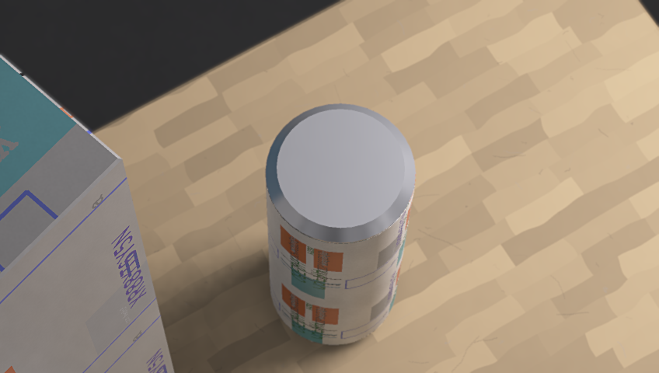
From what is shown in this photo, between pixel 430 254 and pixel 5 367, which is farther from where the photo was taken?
pixel 430 254

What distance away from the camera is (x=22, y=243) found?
1.391 feet

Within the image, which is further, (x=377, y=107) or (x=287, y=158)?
(x=377, y=107)

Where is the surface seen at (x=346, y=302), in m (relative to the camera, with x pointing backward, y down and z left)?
(-0.665, 0.045, -0.006)

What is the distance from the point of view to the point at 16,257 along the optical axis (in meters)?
0.42

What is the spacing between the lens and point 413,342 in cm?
72.3

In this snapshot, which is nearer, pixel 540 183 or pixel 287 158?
pixel 287 158

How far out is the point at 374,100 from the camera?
76.4 centimetres

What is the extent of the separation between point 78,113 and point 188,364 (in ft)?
2.74

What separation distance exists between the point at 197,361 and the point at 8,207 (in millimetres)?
300

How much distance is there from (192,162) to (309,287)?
12.1 cm

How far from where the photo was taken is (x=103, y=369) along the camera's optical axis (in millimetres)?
545

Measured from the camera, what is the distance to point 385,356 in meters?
0.72

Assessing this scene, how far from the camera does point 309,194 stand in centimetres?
60.3

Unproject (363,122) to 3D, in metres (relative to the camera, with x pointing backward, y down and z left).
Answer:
(-0.613, -0.023, -0.012)

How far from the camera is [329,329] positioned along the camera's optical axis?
2.285ft

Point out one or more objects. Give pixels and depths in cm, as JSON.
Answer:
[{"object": "can", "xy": [337, 221], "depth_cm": 59.9}]

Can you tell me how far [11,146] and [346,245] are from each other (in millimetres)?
193
